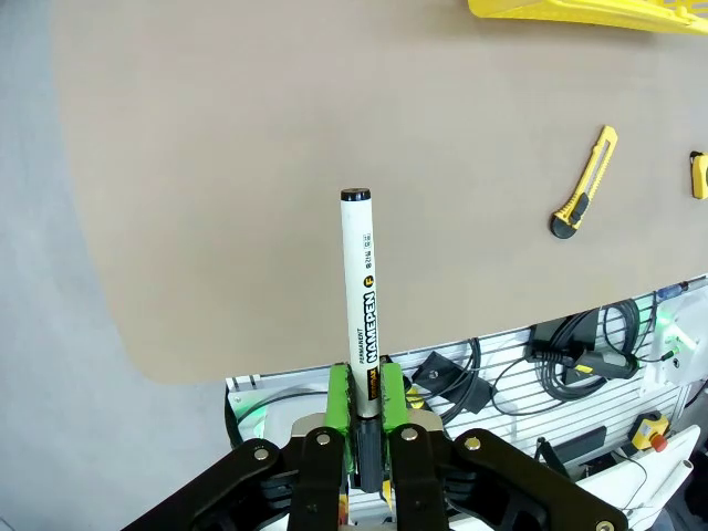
Subtracting the depth of the white label at (360, 292) from that of the point at (554, 342) gives 49.1 cm.
As the crow flies, the point at (120, 156) to the white label at (360, 292) is 35.9 cm.
The Euclidean distance from the point at (655, 212) to the point at (554, 342) measures 28.7 cm.
The estimated depth of the point at (120, 156) from the camera is 35.8 cm.
Seen from the camera, the point at (184, 510) lies at a depth of 7.6 cm.
